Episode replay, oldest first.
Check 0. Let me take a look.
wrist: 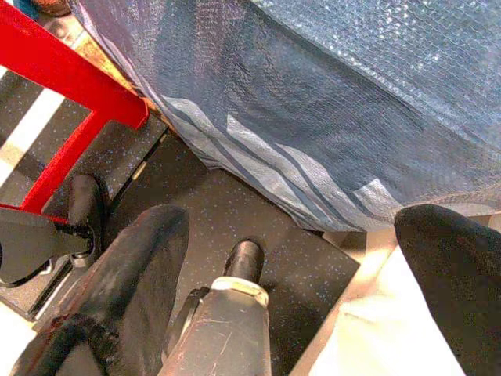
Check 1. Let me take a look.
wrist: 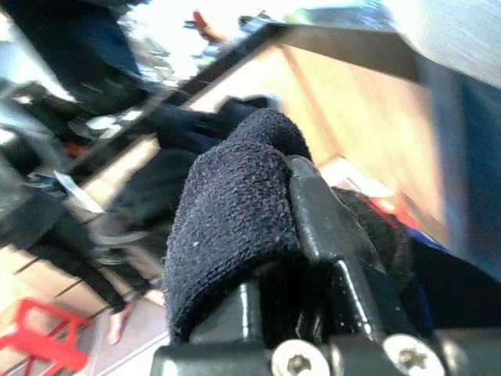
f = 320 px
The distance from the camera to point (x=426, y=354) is 0.055 metres.
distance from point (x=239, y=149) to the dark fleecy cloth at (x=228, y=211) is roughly 0.018 metres
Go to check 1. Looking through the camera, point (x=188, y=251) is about 0.061 metres away.
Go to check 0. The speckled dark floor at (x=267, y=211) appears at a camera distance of 0.636 metres.
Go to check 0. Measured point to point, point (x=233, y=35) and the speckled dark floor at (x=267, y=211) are 0.469 metres apart.
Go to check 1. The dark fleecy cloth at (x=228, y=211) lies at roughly 0.059 metres from the camera.
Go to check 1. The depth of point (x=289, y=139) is 0.101 metres.
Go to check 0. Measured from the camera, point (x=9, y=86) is 0.650 metres away.
